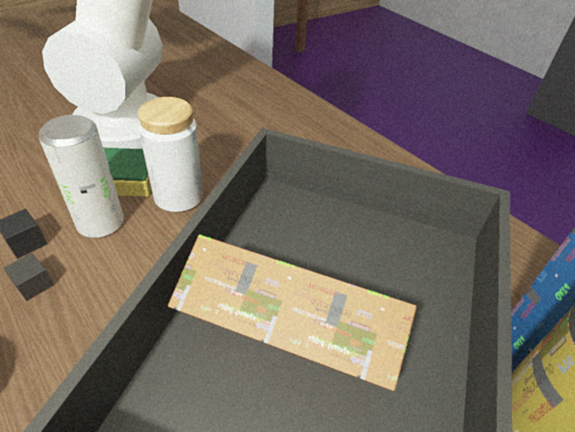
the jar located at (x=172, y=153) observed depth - 18.2 inches.
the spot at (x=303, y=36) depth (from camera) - 100.8 inches.
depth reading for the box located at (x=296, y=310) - 13.5 inches.
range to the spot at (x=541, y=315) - 13.8 inches.
